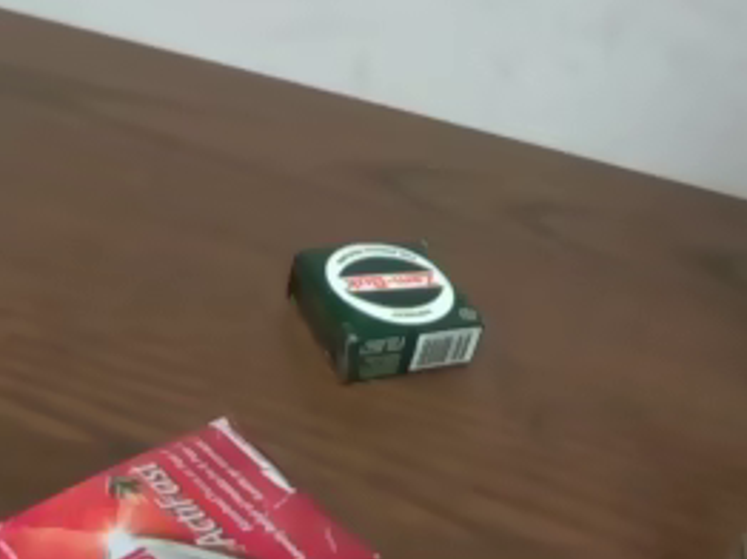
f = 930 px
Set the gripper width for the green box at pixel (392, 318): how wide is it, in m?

0.067

